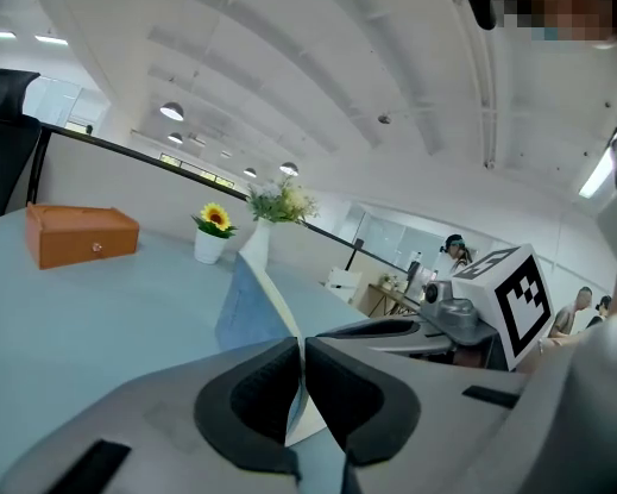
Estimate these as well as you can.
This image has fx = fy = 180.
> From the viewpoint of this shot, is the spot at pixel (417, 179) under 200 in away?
Yep.
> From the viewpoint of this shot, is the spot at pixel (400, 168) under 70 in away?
Nope.
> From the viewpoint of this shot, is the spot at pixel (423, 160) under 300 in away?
Yep.
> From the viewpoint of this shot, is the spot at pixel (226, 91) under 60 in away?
Nope.
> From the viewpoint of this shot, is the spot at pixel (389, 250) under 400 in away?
Yep.
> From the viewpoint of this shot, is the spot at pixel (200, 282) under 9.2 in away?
Nope.
